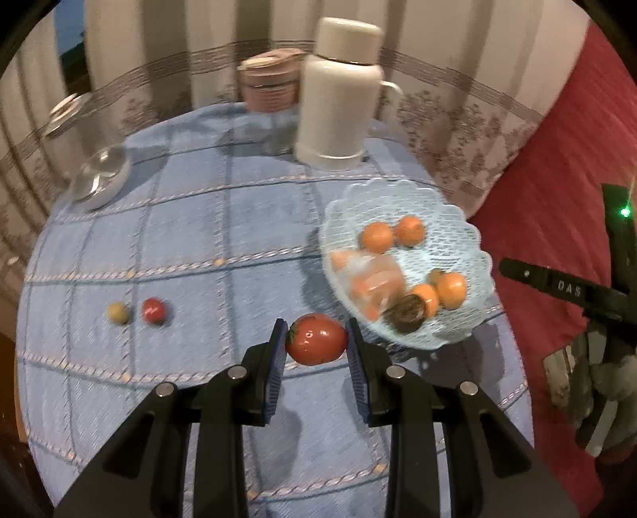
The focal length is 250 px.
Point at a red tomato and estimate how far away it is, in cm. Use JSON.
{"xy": [317, 339], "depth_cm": 10.8}
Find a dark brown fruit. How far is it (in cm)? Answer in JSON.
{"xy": [406, 315], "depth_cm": 21.8}
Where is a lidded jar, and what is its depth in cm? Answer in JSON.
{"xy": [271, 80], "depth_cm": 26.0}
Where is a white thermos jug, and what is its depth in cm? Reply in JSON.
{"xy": [339, 96], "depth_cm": 27.4}
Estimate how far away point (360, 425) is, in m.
0.198
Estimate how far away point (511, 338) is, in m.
0.262
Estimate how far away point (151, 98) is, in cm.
36.4
